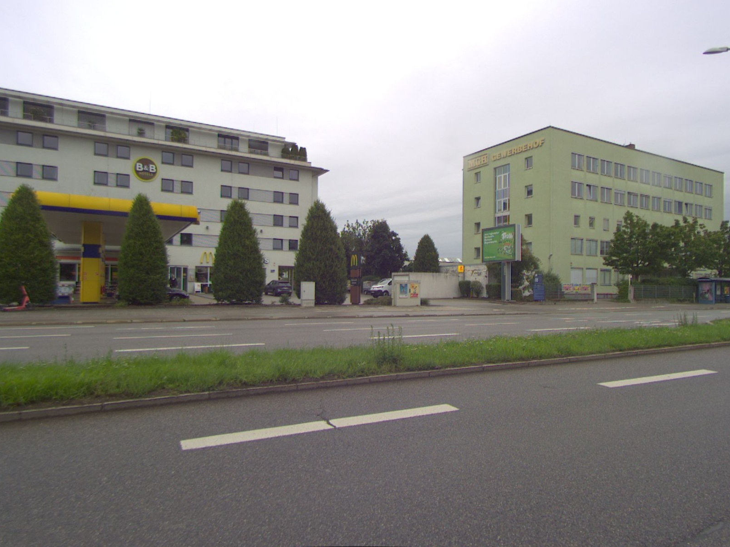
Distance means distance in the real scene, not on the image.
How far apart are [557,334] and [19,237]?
21973 millimetres

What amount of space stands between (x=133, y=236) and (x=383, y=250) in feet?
103

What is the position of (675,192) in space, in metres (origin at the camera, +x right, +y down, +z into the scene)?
(44.74, -11.23, 65.42)

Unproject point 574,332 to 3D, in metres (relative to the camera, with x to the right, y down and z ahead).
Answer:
(4.76, 1.30, 10.30)

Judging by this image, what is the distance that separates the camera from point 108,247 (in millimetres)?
43868

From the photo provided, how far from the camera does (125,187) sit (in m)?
45.3

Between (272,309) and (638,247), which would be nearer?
(272,309)

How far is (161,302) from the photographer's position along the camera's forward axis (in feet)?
73.1

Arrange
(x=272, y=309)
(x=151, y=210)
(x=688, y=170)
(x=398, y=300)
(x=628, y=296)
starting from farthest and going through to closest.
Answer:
(x=688, y=170) > (x=628, y=296) > (x=398, y=300) > (x=151, y=210) > (x=272, y=309)

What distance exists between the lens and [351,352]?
6.83 metres

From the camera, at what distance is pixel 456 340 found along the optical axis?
28.3ft

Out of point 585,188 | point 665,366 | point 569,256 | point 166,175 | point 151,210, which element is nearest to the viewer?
point 665,366

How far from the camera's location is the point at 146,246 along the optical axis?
73.4ft

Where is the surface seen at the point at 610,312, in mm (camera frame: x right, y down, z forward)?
(13409, 2051, 24712)

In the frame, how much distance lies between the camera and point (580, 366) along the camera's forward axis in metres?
7.72

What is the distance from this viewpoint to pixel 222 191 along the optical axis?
50.2 metres

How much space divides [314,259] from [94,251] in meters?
13.1

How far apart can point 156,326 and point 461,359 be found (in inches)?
413

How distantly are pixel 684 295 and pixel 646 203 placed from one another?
19.0 m

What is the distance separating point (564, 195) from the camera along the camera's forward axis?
53.1m

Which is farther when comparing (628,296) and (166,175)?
(166,175)

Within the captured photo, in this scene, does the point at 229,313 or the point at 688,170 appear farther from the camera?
the point at 688,170

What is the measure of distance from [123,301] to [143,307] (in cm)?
226
